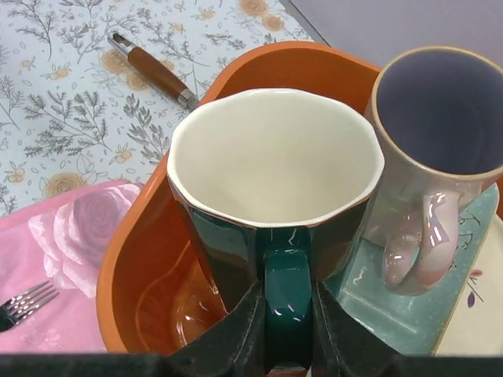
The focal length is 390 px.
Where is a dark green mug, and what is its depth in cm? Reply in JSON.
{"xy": [275, 169], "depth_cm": 18.3}
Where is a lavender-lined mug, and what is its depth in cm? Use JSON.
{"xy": [447, 113], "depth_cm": 22.8}
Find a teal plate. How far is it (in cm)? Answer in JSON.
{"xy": [410, 323], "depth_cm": 26.6}
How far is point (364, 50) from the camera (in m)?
0.503
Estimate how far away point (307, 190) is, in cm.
18.3
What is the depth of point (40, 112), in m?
0.429
